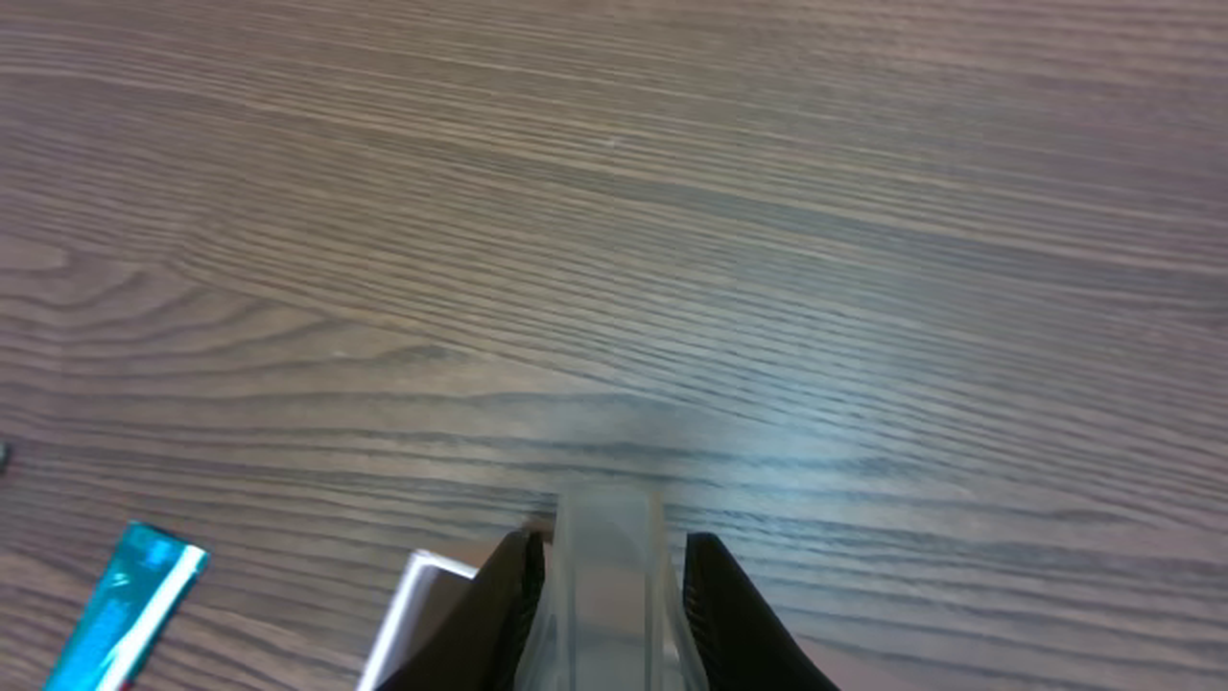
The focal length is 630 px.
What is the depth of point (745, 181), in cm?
26.4
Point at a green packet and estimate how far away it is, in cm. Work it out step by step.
Position in the image: (156, 565)
Opposite edges: (89, 602), (154, 635)
Size in pixels = sqrt((154 - 89)^2 + (635 - 602)^2) = 73 px
Real size ≈ 2.7 cm
Distance from the camera = focal length * real size / size in pixels = 630 * 2.7 / 73 = 23.3 cm
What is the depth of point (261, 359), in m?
0.260
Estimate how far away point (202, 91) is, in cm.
29.9
